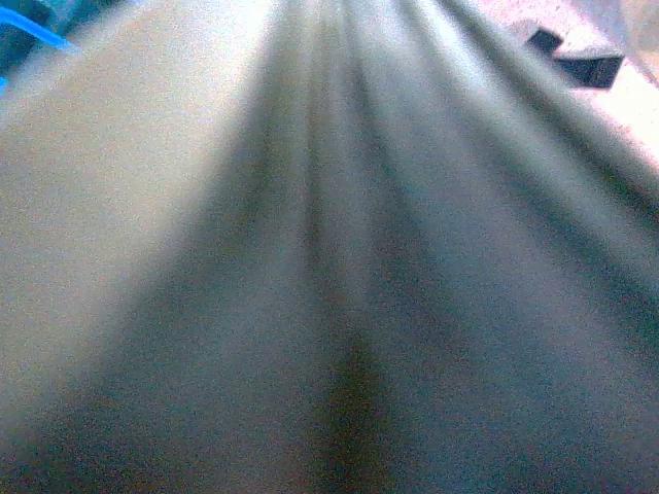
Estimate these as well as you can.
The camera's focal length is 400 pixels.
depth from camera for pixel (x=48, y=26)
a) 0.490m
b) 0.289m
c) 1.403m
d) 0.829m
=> a)
